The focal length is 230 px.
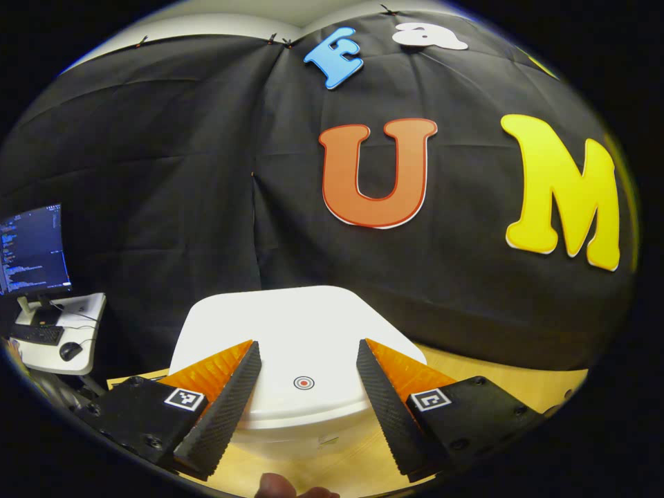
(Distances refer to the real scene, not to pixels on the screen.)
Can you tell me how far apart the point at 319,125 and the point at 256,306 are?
56.8 cm

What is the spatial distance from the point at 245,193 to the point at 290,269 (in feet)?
1.086

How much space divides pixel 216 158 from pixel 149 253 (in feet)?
1.368

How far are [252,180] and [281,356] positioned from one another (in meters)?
0.694

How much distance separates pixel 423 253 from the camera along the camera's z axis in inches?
16.52

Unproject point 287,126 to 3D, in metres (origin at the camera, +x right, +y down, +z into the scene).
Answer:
(-0.132, -0.438, 0.588)

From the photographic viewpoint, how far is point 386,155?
433 mm

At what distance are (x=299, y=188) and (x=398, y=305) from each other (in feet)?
1.432

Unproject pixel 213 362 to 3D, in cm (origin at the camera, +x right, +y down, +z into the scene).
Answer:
(-7.0, 7.7, 10.2)

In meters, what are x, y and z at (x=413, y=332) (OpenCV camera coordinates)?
(0.202, 0.229, 0.481)

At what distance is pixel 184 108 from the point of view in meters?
0.466

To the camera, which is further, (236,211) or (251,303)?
(236,211)

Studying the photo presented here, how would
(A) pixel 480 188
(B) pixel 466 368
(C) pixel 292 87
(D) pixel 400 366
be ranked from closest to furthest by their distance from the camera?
(D) pixel 400 366, (A) pixel 480 188, (B) pixel 466 368, (C) pixel 292 87

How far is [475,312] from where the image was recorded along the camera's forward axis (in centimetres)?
36.1

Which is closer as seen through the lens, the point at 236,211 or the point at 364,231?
the point at 364,231

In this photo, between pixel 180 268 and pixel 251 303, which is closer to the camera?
pixel 251 303

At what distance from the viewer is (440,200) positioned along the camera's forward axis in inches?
14.93

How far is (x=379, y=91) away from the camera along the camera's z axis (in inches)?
16.29

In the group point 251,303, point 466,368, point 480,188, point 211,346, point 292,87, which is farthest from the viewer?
point 292,87

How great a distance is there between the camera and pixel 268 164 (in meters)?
0.655

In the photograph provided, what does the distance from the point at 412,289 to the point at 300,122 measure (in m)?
0.605

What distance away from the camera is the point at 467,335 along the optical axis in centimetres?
39.0

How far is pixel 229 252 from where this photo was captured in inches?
27.28
